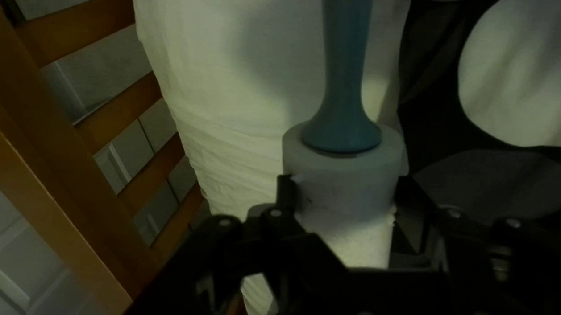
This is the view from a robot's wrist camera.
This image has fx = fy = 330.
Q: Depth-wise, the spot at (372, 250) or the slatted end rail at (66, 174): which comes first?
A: The spot at (372, 250) is the nearer one.
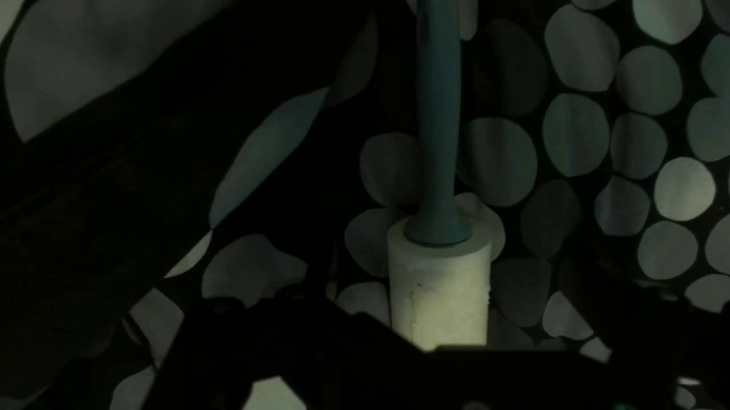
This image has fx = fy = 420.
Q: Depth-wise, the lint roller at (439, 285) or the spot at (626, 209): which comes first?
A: The lint roller at (439, 285) is the nearer one.
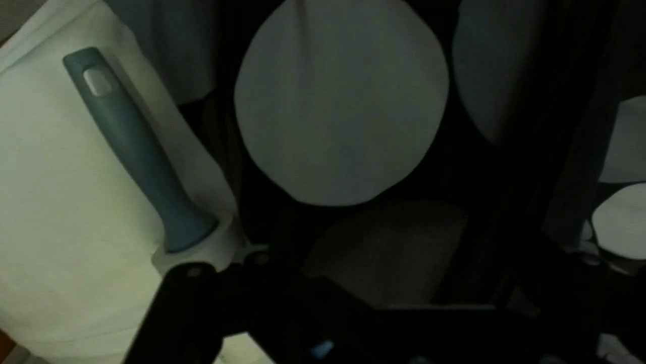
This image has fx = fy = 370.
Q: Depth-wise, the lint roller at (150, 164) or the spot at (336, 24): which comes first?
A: The spot at (336, 24) is the nearer one.
